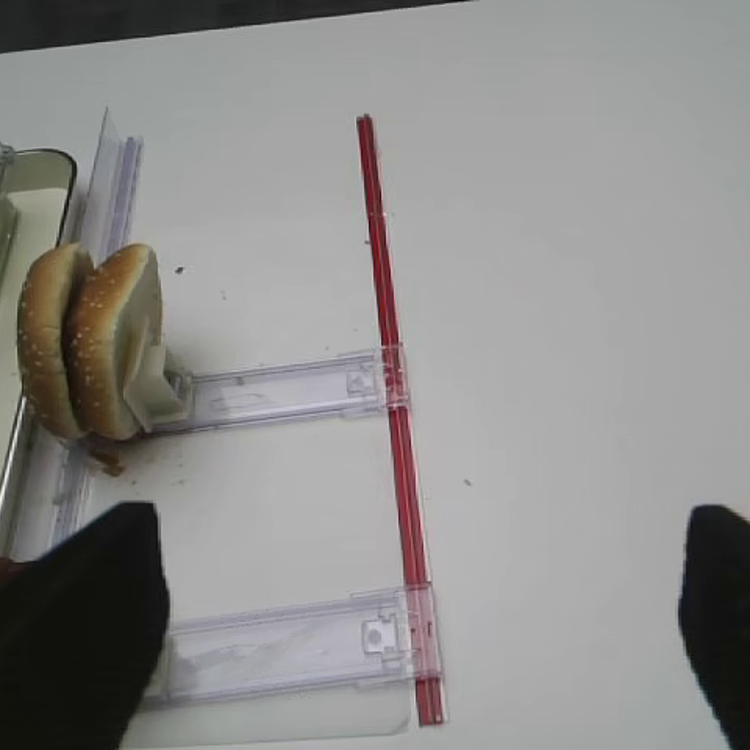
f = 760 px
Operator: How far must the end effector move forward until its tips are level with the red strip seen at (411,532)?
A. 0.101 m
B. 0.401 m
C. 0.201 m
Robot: C. 0.201 m
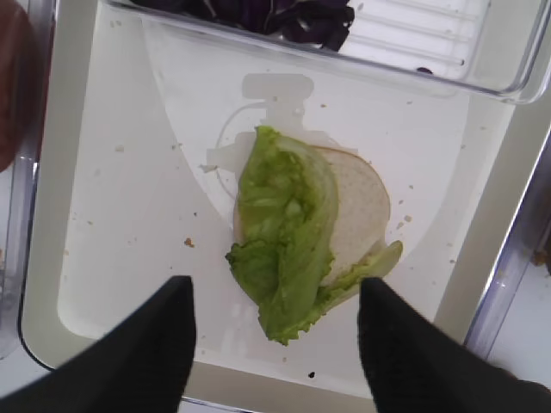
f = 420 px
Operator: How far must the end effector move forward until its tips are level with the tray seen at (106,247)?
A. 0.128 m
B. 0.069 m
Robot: A. 0.128 m
